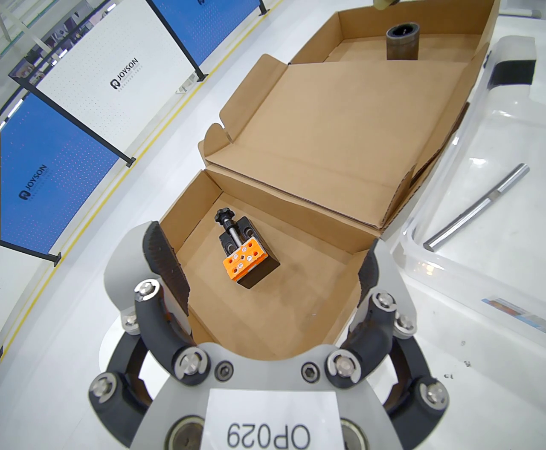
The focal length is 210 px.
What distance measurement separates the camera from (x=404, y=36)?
0.966 ft

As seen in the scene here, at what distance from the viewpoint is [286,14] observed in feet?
7.928

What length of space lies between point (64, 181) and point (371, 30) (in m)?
2.722

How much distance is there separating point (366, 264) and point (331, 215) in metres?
0.117

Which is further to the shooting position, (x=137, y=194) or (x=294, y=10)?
(x=294, y=10)

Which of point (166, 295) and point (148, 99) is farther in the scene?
point (148, 99)

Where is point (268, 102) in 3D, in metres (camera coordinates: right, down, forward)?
(0.008, -0.242, 0.384)

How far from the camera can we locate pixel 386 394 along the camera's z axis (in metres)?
0.182

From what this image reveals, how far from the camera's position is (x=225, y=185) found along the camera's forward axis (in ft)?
1.209

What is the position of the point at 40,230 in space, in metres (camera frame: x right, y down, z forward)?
(-2.292, 0.012, 1.946)

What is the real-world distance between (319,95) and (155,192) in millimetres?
1821

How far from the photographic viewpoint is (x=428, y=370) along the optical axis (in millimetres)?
69

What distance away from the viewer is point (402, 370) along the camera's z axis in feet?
0.238

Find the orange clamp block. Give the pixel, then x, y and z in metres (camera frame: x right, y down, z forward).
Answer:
[245, 259], at (-0.024, 0.039, 0.261)

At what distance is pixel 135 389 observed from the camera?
2.55 inches

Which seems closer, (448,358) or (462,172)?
(448,358)

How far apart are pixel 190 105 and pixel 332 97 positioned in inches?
99.15

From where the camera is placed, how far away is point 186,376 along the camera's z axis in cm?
5.5
